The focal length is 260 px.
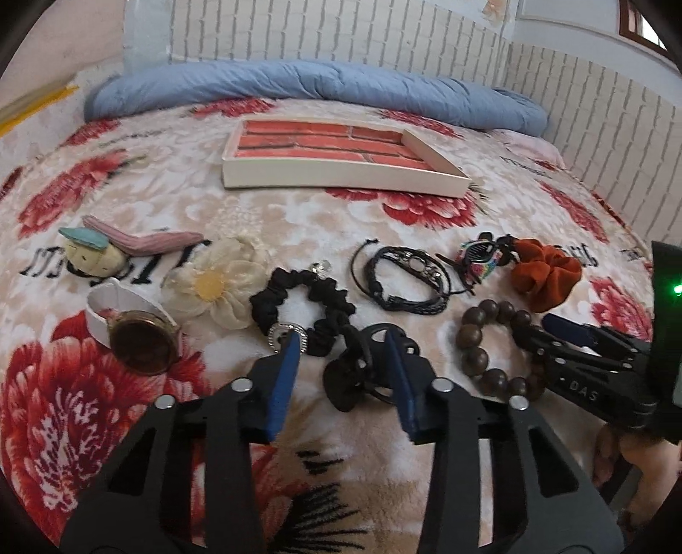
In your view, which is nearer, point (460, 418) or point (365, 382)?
point (460, 418)

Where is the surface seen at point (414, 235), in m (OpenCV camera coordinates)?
(0.075, -0.036, 0.261)

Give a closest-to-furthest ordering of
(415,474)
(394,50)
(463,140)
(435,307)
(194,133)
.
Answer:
1. (415,474)
2. (435,307)
3. (194,133)
4. (463,140)
5. (394,50)

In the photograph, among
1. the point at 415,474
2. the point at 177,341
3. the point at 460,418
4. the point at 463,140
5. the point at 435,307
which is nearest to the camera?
the point at 460,418

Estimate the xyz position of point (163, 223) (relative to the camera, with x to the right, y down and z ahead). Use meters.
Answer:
(-0.175, -0.047, 0.215)

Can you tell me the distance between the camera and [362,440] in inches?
4.58

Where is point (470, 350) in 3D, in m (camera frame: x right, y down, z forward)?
(0.086, 0.052, 0.155)

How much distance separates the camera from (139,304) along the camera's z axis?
0.14 m

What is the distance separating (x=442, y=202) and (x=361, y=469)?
1.084ft

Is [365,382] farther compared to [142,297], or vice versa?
[142,297]

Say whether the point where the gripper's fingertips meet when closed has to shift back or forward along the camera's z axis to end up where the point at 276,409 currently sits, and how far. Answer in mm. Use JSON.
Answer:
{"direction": "back", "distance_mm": 58}

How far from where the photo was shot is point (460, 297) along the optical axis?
0.20 m

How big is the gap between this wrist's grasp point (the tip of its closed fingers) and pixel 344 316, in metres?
0.03

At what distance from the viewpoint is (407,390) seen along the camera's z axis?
3.14 inches

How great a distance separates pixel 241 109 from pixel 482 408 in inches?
30.15

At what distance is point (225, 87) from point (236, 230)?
29.65 inches

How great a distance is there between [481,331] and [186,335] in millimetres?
209

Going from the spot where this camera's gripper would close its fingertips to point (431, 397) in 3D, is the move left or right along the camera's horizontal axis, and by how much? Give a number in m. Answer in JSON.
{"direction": "right", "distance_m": 0.029}

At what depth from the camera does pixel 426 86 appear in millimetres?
795

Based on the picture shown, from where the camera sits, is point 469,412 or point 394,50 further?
point 394,50

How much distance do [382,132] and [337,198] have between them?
29.3 cm

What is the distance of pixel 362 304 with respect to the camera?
0.19 metres

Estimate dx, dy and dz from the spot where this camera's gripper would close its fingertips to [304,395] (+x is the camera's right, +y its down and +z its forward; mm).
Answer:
(-20, 33, 2)

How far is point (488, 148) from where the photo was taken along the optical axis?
0.68m

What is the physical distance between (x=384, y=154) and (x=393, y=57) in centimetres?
105.1

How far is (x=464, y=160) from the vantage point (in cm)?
50.0

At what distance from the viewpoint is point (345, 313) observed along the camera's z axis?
166 mm
